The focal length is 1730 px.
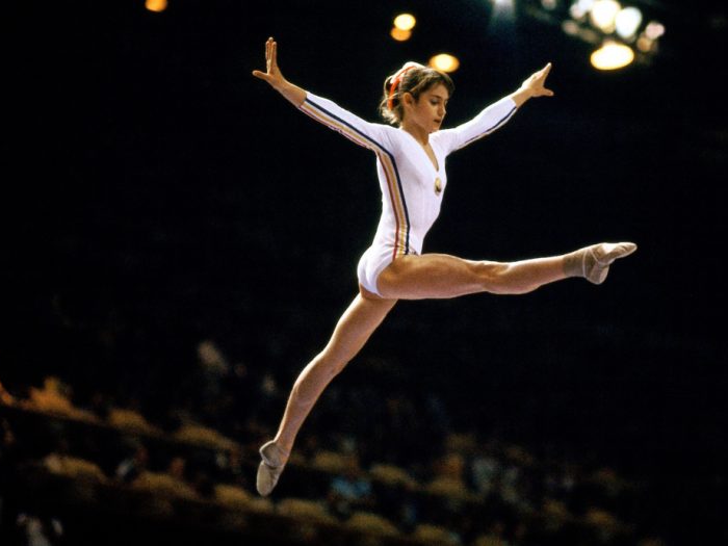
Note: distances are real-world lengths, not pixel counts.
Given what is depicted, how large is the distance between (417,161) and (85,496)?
504 cm

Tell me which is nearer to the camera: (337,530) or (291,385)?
(337,530)

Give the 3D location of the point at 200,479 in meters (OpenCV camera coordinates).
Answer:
(-1.17, 1.48, 12.39)

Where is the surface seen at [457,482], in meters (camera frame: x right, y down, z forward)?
(0.82, 1.85, 15.29)

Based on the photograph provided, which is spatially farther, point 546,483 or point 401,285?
point 546,483

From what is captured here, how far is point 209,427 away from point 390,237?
23.2 ft

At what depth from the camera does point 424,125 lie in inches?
281

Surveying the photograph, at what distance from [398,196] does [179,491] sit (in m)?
5.61

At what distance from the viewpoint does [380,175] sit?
284 inches

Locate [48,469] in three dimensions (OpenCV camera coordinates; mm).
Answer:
(-2003, 1248, 10991)

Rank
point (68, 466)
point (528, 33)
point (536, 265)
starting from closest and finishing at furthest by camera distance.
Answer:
point (536, 265), point (68, 466), point (528, 33)

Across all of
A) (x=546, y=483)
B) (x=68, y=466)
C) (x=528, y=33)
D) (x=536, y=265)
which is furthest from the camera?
(x=546, y=483)

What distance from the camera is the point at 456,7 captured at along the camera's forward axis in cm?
1292

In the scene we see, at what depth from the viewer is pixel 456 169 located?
699 inches

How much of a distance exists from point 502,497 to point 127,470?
4644 millimetres

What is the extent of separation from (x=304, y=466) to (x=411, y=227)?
6071 millimetres

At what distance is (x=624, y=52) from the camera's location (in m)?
13.7

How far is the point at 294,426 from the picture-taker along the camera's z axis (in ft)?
24.5

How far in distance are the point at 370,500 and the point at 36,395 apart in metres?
2.95

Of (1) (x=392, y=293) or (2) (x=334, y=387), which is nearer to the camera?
(1) (x=392, y=293)

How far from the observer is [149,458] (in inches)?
486

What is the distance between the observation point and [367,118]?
16094mm

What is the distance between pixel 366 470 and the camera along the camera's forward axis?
14492mm
